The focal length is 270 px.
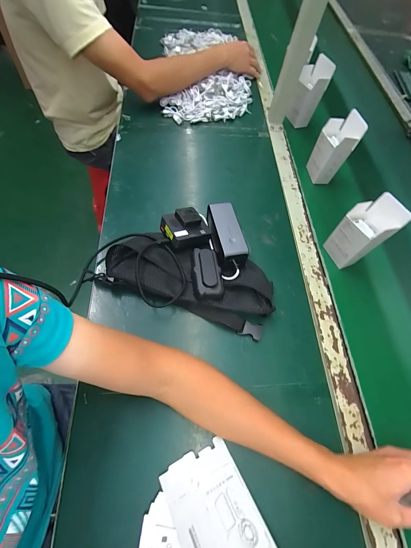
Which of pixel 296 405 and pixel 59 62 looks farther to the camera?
pixel 59 62

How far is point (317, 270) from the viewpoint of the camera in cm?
54.0

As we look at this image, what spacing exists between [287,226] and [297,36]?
1.304ft

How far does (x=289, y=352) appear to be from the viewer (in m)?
0.466

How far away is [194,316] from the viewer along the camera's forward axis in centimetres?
47.6

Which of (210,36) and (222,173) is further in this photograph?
(210,36)

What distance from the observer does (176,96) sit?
2.286ft

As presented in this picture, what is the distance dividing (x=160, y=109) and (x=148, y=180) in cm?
24.8

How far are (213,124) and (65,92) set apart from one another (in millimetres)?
412

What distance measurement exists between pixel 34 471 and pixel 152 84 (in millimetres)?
785

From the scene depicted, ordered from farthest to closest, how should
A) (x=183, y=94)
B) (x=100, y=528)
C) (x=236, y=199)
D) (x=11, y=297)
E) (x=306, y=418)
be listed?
(x=183, y=94) > (x=236, y=199) > (x=306, y=418) > (x=100, y=528) > (x=11, y=297)

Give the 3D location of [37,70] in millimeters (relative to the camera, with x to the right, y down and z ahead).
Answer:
(-431, -521, 691)

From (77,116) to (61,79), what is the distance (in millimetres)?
110

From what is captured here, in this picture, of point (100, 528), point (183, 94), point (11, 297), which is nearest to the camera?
point (11, 297)

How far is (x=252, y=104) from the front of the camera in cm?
75.1

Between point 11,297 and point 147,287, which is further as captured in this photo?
point 147,287

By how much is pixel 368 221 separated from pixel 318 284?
0.145 meters

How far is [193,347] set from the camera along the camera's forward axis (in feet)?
1.472

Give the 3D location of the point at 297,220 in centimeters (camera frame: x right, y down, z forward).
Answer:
(20.2, -11.9, 59.2)

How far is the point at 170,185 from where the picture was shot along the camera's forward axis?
604mm

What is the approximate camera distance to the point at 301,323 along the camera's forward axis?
19.18 inches

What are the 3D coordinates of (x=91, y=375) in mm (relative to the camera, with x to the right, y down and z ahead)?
(-132, 117, 312)

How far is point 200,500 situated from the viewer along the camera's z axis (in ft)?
1.134
